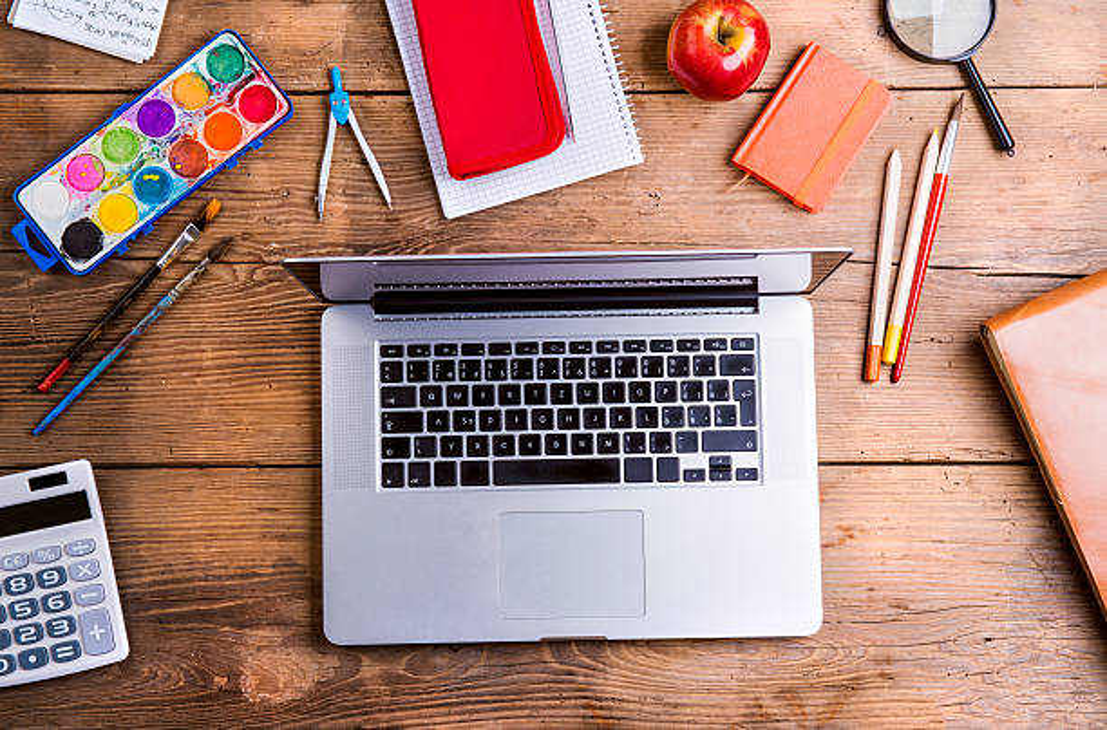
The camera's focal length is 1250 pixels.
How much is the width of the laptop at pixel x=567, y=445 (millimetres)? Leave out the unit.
353

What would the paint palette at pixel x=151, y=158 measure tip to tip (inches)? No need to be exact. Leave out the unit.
9

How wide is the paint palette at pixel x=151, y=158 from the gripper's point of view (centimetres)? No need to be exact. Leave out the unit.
8

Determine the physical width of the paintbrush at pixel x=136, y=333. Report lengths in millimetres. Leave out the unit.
7

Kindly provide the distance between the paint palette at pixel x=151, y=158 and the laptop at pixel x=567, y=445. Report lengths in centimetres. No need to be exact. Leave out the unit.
37

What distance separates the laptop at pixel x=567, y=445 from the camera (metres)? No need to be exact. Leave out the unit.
0.91

